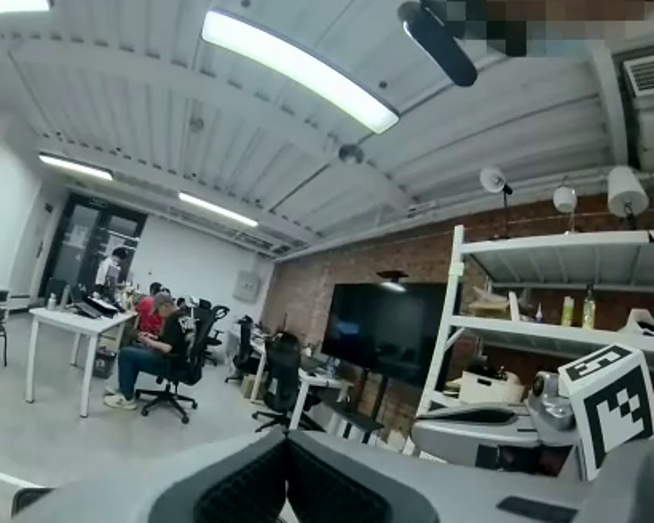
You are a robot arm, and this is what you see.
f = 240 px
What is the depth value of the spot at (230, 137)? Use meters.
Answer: around 2.439 meters
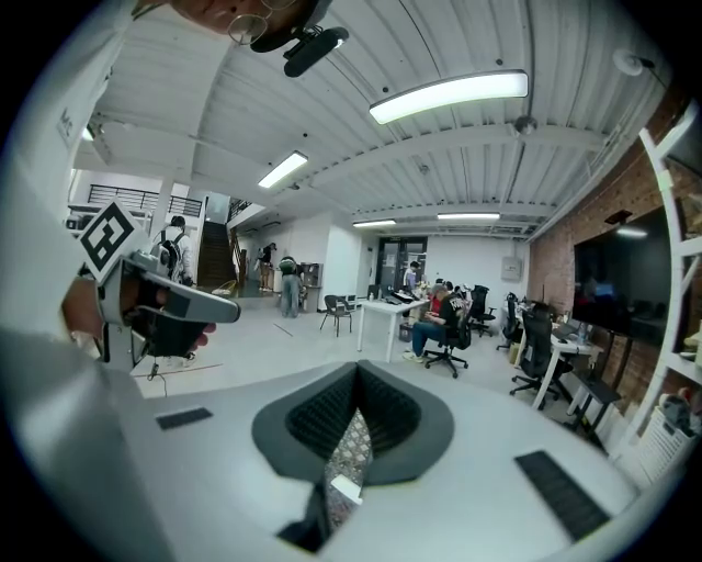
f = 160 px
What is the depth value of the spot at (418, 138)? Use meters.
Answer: around 1.565 meters
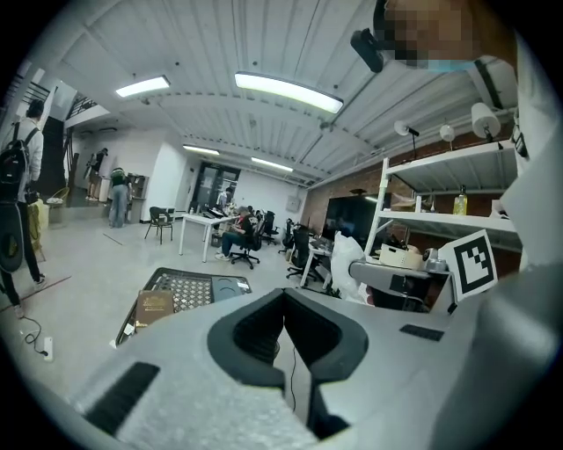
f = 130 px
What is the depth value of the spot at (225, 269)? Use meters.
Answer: around 2.198 meters
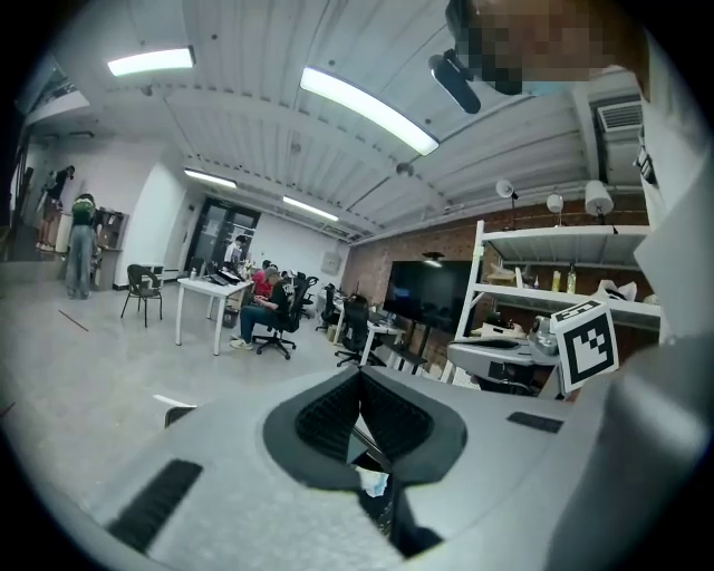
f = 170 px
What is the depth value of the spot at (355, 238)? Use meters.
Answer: around 5.042 meters
